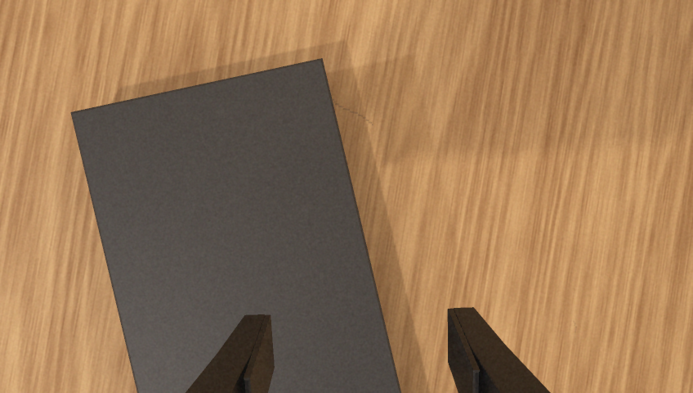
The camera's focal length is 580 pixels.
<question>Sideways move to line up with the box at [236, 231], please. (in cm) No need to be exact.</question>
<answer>Left by 4 cm.</answer>
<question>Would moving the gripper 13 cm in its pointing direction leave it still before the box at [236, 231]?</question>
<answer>No.</answer>
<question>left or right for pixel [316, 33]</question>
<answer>Left.</answer>
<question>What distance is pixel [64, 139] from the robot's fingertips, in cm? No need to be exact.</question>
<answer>Approximately 15 cm.</answer>
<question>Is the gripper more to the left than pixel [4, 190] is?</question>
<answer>No.</answer>
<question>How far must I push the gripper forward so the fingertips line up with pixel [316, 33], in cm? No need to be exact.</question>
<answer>Approximately 12 cm.</answer>
